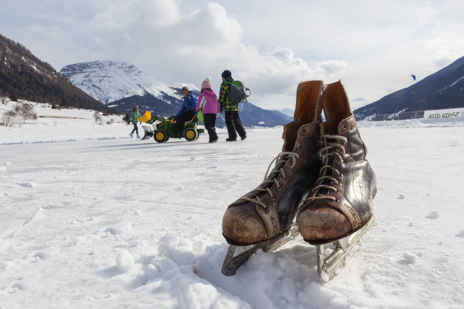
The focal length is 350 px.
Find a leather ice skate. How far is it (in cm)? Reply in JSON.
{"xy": [339, 186], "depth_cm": 49.4}
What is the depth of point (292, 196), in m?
0.514
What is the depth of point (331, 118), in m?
0.604
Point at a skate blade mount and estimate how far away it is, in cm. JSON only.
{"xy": [248, 253], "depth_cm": 47.5}
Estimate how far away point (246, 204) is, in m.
0.480
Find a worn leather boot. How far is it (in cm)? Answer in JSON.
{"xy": [282, 178], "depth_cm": 53.1}
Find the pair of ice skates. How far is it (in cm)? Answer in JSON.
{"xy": [308, 185], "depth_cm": 54.2}
